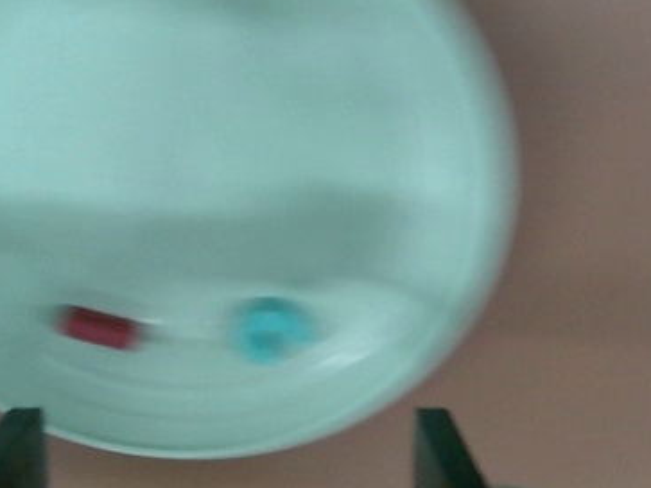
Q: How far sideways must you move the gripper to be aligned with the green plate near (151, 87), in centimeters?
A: 2.8 to the left
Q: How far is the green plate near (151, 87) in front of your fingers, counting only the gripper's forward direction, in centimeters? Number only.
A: 5.7
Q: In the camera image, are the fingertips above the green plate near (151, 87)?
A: no
